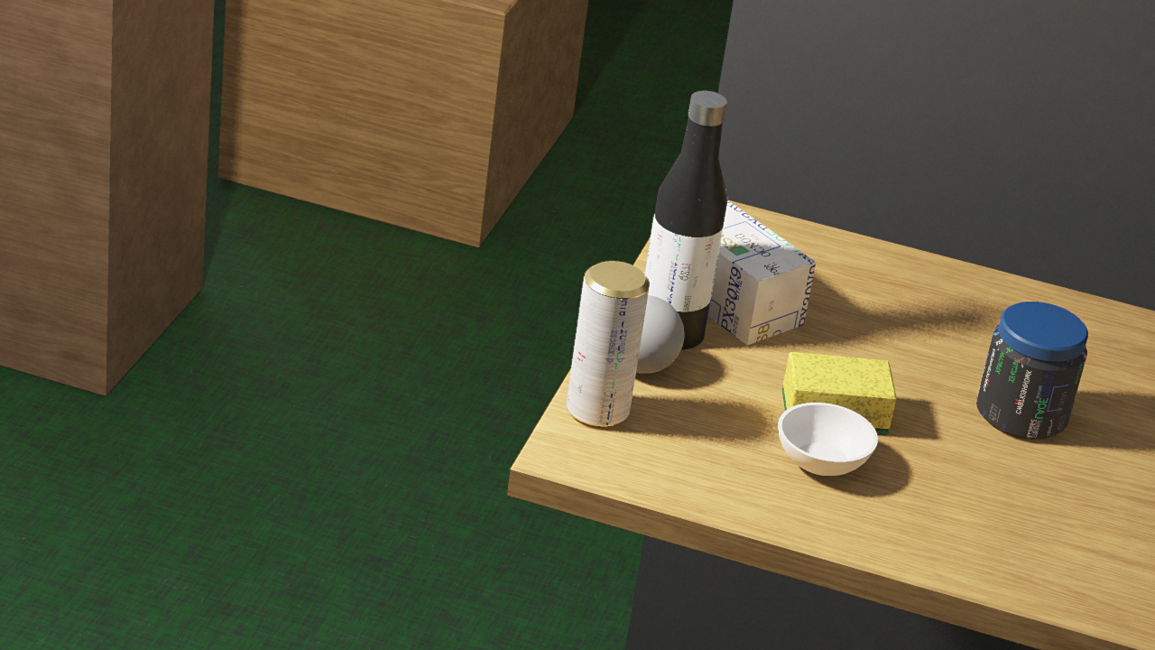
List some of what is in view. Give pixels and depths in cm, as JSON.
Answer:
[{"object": "sponge", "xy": [842, 385], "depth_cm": 206.5}, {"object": "bottle", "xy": [690, 219], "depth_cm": 208.3}]

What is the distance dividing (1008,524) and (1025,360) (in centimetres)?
14.9

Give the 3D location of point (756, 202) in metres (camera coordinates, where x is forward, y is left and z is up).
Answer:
(2.577, -0.186, 0.127)

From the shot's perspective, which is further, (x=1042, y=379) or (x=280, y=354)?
(x=280, y=354)

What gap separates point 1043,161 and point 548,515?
48.83 inches

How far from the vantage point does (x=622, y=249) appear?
13.577ft

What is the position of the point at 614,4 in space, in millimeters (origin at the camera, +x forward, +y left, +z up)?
(4925, -73, 636)

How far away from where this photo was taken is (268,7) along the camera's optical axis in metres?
3.977

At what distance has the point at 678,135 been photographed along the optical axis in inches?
177.04

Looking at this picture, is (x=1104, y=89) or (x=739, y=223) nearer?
(x=739, y=223)

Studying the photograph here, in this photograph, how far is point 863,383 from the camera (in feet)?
6.797

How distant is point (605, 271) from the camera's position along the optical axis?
1993mm

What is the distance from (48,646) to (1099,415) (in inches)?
60.80

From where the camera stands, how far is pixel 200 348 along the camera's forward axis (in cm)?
374.8

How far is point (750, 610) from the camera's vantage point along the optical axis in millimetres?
2844

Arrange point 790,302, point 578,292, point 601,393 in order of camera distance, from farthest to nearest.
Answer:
point 578,292 > point 790,302 > point 601,393

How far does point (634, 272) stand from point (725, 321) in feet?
0.697

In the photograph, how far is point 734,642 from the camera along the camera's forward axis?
2.874m
